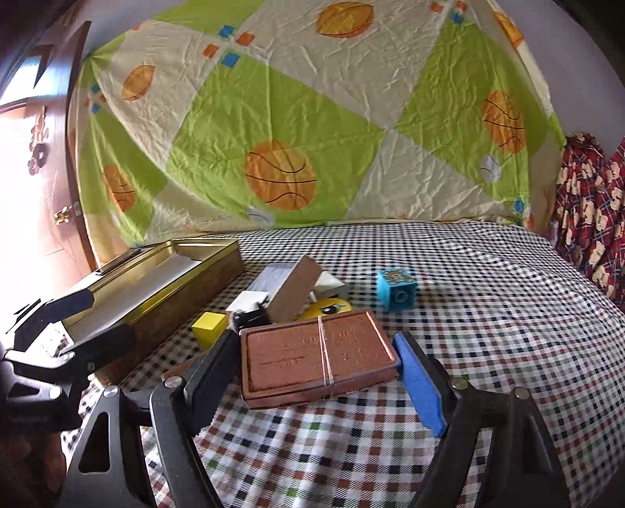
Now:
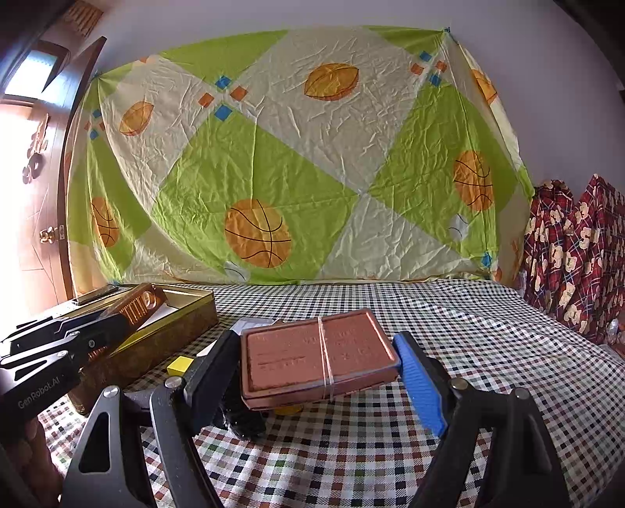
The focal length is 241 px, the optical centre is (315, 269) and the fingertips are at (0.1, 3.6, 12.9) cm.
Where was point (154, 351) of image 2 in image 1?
[180, 308]
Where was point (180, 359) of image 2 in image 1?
[206, 316]
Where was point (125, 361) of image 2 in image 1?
[150, 324]
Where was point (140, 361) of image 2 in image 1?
[166, 321]
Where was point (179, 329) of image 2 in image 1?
[205, 281]
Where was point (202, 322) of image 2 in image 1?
[229, 272]
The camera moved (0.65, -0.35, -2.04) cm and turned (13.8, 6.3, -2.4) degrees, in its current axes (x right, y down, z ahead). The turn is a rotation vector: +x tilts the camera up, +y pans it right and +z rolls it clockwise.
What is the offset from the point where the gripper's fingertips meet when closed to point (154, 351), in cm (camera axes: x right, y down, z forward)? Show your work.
Same point in image 1: (180, 308)
Lens distortion: too large to triangulate
Estimated depth ≈ 23.1 cm
Right of the camera ≈ -19.5 cm
Down from the camera ≈ 10.0 cm
Offset = (right, down, depth) − fingertips = (-19.5, 10.0, 23.1) − (0.1, 3.6, 12.9) = (-19.6, 6.4, 10.2) cm
Would closing now pinch that exact spot? no
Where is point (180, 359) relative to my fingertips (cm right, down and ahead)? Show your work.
Same point in image 1: (206, 316)
Lens distortion: too large to triangulate
Estimated depth ≈ 20.8 cm
Right of the camera ≈ -13.9 cm
Down from the camera ≈ 9.4 cm
Offset = (right, down, depth) − fingertips = (-13.9, 9.4, 20.8) − (0.1, 3.6, 12.9) = (-14.0, 5.8, 7.9) cm
Would closing now pinch that exact spot? no
